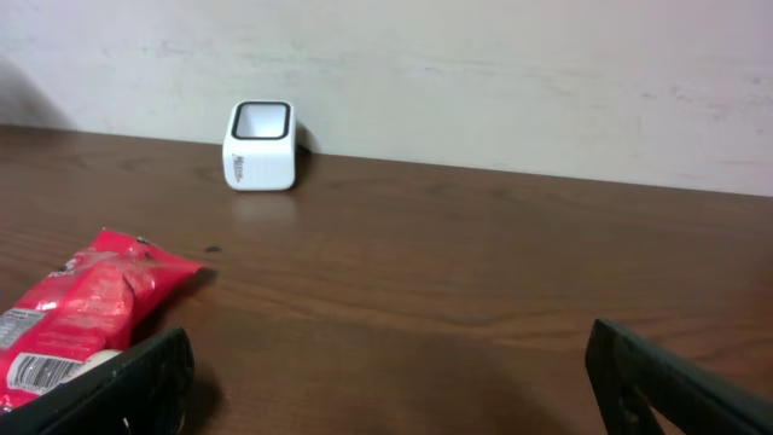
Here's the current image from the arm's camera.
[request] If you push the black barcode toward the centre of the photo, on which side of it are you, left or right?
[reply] left
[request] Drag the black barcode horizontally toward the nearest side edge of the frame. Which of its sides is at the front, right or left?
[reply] left
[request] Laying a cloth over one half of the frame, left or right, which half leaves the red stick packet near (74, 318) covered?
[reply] left
